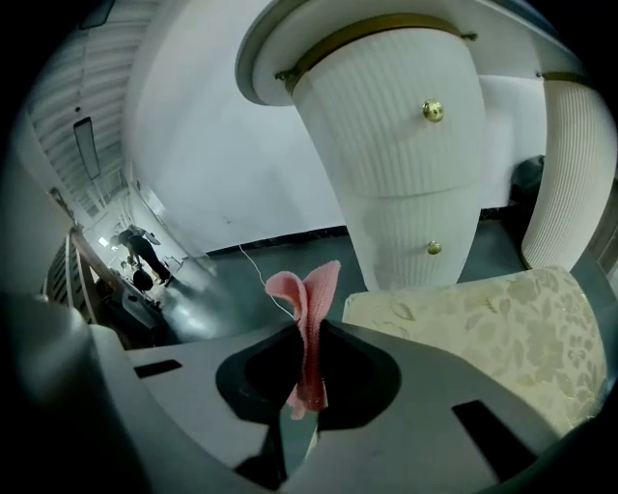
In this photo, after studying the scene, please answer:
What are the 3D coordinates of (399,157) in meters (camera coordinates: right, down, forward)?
(0.116, -0.117, 0.155)

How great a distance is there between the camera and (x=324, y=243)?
1029 mm

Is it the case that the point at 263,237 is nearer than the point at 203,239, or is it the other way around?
the point at 263,237

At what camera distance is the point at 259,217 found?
1.115 m

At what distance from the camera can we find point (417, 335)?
10.4 centimetres

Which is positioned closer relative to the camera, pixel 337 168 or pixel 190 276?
pixel 337 168

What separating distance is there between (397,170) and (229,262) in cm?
175.3

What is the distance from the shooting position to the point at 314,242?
108.4cm

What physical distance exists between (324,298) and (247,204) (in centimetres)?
113.7

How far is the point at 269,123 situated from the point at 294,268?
89.3 cm

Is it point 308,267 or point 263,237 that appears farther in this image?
point 263,237

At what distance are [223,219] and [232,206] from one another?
250mm

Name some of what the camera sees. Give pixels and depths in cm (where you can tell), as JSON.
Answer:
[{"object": "white ribbed pedestal", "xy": [405, 173], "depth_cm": 16.5}, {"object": "person", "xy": [140, 253]}]

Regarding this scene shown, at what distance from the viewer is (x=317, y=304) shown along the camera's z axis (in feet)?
0.314

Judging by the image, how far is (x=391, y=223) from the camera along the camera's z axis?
240mm

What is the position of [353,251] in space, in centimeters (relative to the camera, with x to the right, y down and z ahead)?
(26.7, 2.3, 86.7)

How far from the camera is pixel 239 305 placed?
1.015 metres

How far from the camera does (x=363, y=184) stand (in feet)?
0.725
